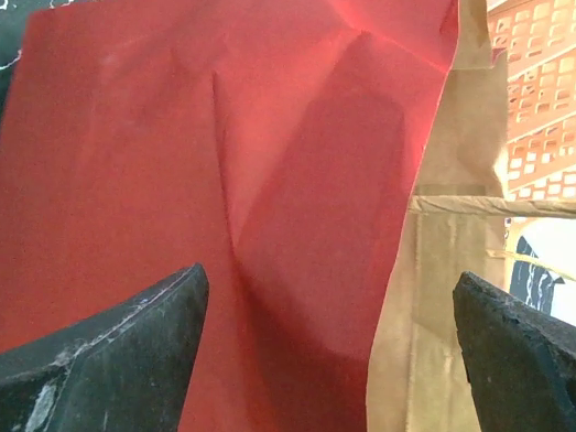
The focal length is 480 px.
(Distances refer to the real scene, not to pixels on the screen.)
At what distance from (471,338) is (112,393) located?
8.7cm

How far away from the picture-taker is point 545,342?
82mm

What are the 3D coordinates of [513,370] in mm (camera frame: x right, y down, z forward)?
(46, 32, 93)

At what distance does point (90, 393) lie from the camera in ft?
0.281

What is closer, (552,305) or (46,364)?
(46,364)

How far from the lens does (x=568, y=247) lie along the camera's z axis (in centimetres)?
85.1

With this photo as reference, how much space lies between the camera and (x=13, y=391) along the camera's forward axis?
0.218 ft

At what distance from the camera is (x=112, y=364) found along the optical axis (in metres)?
0.093

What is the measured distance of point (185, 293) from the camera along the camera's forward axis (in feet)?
0.442

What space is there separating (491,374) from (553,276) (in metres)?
0.967

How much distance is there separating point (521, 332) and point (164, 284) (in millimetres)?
89

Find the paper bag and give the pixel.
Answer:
[206,170]

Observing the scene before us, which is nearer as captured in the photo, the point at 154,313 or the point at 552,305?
the point at 154,313

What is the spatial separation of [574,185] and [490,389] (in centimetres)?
60.3

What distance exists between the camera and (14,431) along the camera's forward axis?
6.6 cm

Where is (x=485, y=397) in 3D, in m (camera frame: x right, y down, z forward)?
(0.048, 0.044, 0.112)

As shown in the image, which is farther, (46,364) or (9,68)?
(9,68)

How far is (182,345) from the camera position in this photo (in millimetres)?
132
